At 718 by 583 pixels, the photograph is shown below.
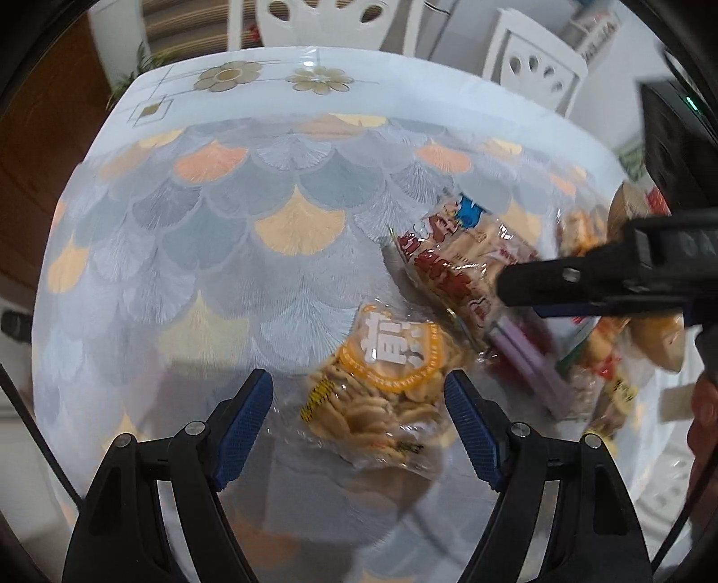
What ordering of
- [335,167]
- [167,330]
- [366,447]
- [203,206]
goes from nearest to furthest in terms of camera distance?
1. [366,447]
2. [167,330]
3. [203,206]
4. [335,167]

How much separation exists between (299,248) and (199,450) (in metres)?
0.13

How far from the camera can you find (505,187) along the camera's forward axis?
0.22 meters

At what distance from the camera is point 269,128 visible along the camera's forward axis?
7.58 inches

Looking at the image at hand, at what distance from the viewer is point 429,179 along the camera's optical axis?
0.660 ft

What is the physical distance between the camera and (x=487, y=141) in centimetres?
25.1

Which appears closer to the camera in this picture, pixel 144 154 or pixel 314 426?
pixel 314 426

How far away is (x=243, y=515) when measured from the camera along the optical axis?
0.11 meters

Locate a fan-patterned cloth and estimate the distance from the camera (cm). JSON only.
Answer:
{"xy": [224, 224], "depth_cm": 15.8}

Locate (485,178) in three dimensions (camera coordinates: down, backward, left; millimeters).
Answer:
(-113, -219, -121)

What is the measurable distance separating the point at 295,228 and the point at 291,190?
30 mm

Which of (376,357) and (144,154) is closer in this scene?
(376,357)

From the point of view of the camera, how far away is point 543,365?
14.8cm

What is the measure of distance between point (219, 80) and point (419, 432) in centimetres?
38.3

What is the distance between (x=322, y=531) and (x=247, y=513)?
4.5cm

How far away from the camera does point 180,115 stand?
193 millimetres

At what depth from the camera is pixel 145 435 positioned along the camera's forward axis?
0.11 meters

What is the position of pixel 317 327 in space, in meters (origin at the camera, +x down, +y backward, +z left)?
(0.015, -0.153, 0.021)
